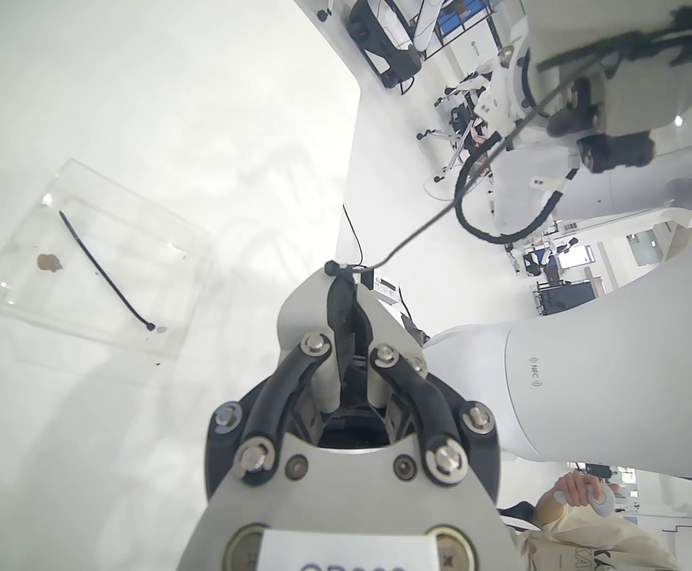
Q1. Quick one: depth of the surface at (452,103)?
A1. 327 cm

Q2. Quick one: depth of the surface at (615,393)?
A2. 26 cm

Q3. Quick one: depth of the surface at (77,367)?
A3. 15 cm

Q4. Quick one: depth of the surface at (301,166)?
A4. 36 cm

Q5. Quick one: depth of the surface at (394,395)?
A5. 8 cm

Q6. Quick one: depth of the surface at (392,156)?
A6. 213 cm

Q7. How far into the scene is the surface at (330,54), counting from the camera?
A7. 48 cm

Q8. Next, the distance between the surface at (452,103) and the surface at (301,166).
A8. 390 cm

